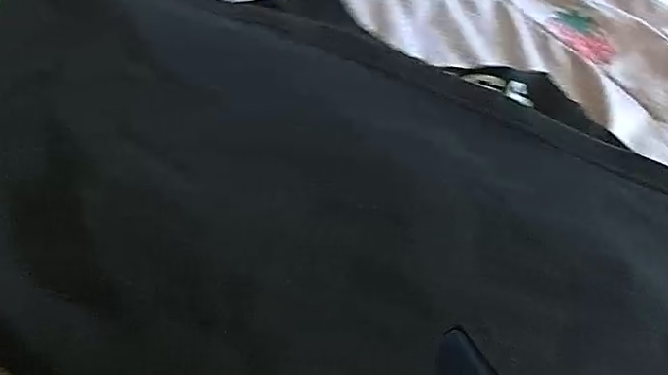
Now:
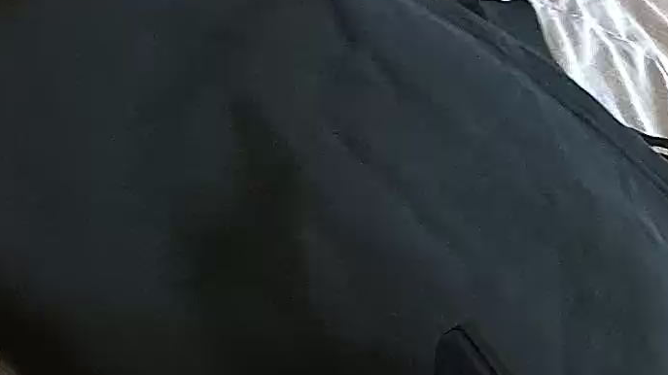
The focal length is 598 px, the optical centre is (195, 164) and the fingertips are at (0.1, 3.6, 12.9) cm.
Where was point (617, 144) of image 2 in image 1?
[418, 82]
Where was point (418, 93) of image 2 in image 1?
[198, 86]
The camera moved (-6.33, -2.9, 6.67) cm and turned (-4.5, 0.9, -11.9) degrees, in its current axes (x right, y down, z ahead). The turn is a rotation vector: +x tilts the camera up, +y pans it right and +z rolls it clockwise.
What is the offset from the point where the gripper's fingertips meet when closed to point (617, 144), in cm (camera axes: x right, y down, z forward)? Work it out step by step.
Same point in image 1: (418, 82)
Lens distortion: too large to triangulate
Depth by eye ≈ 20.3 cm
Right of the camera ≈ 17.6 cm
Down from the camera ≈ -0.9 cm
From the fingertips = (right, down, depth) − fingertips = (17.6, -0.9, 20.3) − (0.1, 3.6, 12.9) = (17.5, -4.5, 7.4) cm
If I closed now, would that point be between the fingertips? no
